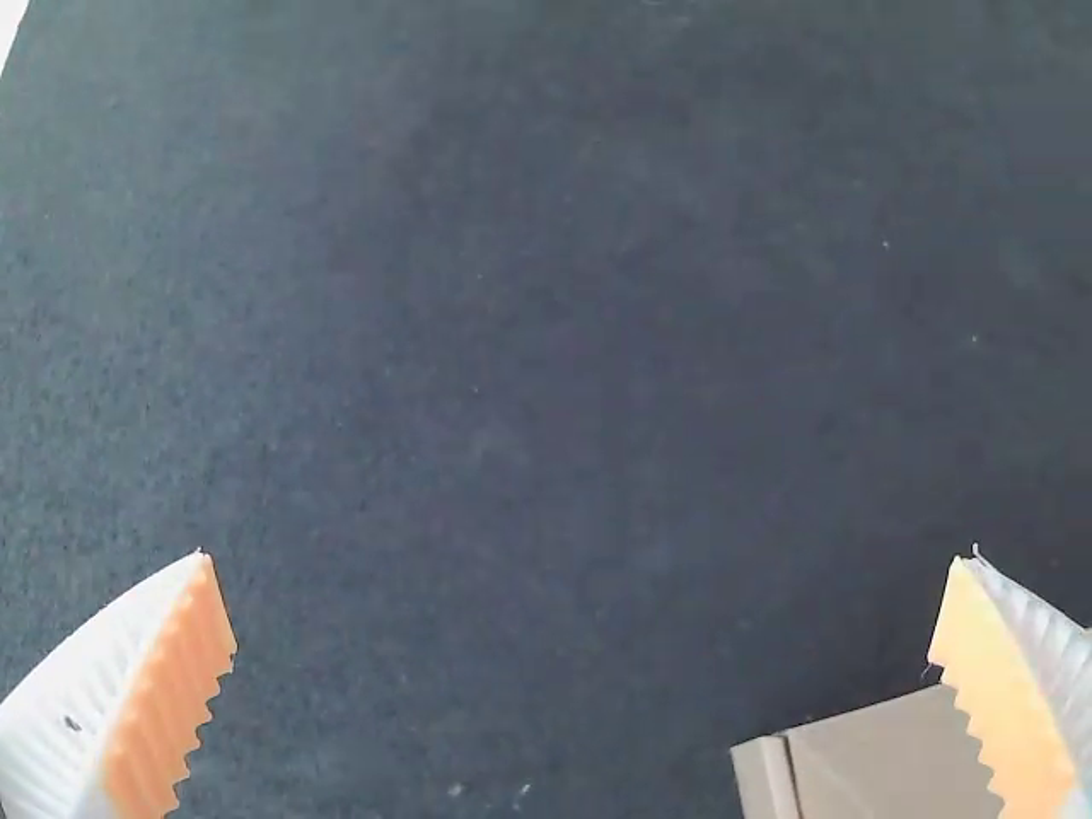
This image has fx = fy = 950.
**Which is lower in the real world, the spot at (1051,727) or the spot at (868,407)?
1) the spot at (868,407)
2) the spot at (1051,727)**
1) the spot at (868,407)

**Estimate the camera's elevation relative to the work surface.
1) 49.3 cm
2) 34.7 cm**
2) 34.7 cm

